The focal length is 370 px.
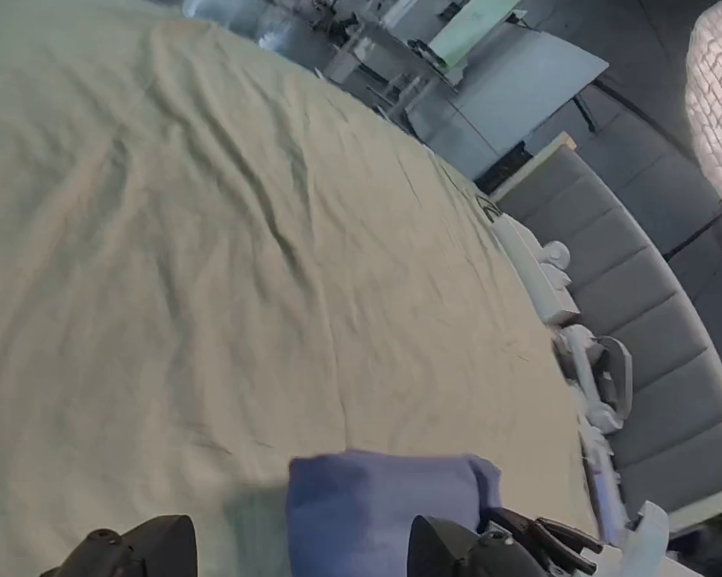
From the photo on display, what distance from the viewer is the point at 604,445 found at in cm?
70.7

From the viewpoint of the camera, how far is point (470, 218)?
869 mm

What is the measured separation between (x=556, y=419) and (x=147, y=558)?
63.5 centimetres

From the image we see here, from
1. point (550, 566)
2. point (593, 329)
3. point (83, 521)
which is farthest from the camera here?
point (593, 329)

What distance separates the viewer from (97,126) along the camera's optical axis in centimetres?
24.8

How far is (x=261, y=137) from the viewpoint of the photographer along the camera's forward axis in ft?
1.367

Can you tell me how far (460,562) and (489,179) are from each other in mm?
3207

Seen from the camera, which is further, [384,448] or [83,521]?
[384,448]

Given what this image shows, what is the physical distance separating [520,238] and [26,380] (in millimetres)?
944

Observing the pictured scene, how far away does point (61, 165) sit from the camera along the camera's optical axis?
7.85 inches

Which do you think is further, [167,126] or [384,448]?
[167,126]

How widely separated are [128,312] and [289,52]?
404.9 centimetres

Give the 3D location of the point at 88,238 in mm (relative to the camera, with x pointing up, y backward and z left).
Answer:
(37, -183, 161)

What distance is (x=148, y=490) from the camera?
128 millimetres

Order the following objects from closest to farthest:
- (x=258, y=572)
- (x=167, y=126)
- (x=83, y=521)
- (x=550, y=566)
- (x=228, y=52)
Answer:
(x=83, y=521), (x=258, y=572), (x=550, y=566), (x=167, y=126), (x=228, y=52)

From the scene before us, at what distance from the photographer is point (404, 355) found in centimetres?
33.4

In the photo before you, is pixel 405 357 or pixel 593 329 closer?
pixel 405 357

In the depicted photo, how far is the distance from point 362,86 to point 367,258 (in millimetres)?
4518

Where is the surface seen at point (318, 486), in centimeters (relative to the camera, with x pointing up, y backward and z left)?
(-8.7, -14.8, 1.8)

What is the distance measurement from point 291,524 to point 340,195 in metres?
0.378

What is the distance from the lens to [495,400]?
1.380 ft

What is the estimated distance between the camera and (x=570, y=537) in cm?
20.6

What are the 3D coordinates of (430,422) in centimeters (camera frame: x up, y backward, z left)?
(-11.3, -30.2, -6.2)
